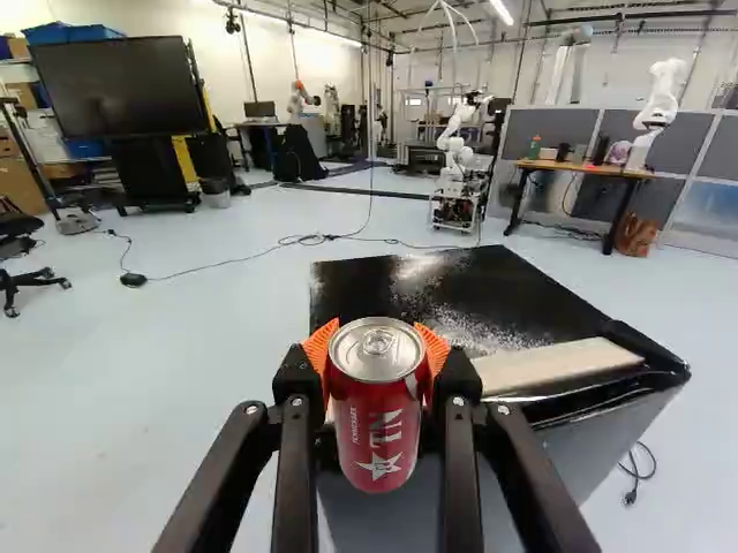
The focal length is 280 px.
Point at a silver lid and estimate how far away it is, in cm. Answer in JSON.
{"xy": [375, 348], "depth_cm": 15.2}
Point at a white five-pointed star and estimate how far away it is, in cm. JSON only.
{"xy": [381, 467], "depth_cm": 17.2}
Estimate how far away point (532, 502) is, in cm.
9.0
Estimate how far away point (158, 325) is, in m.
1.621
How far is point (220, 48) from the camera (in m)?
5.126
